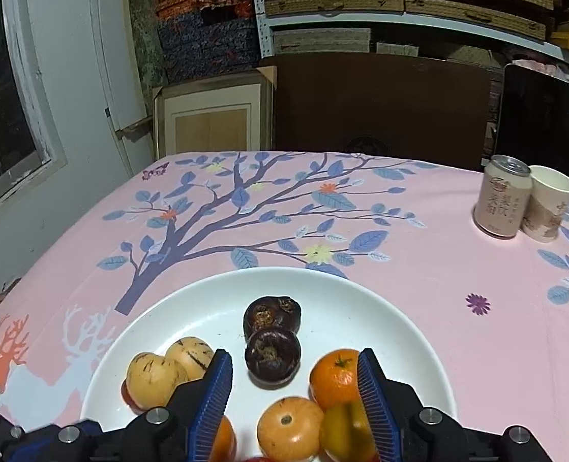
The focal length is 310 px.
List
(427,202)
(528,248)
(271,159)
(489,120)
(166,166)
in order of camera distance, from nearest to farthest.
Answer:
(528,248) < (427,202) < (271,159) < (166,166) < (489,120)

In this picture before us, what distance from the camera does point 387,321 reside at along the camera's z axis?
21.6 centimetres

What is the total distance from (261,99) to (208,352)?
1179mm

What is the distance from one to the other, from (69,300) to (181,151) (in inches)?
48.72

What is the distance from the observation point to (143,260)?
14.04 inches

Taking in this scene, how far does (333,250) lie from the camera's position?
0.337m

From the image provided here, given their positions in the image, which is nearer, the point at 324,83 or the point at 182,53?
the point at 324,83

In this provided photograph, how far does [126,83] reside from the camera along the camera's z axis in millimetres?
1282

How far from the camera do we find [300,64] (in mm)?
1127

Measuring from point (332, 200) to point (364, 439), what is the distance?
0.325 metres

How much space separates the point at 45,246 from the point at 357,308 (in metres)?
1.367

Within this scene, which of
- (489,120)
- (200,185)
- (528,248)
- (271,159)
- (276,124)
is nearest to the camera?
(528,248)

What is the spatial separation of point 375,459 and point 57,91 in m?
1.518

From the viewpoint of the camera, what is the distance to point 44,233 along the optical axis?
1057 mm

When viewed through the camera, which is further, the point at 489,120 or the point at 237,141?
the point at 237,141

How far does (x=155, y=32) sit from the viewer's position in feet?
4.320

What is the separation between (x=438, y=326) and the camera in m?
0.239

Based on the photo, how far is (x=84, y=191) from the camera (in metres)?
1.222

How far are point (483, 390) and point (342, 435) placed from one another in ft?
0.444

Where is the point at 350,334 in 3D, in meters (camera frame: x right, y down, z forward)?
(0.051, 0.079, 0.229)

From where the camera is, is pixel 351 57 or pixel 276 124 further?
pixel 276 124

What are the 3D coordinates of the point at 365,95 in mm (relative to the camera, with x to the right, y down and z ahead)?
(300, -527, 1090)

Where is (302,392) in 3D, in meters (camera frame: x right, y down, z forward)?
(0.012, 0.114, 0.200)
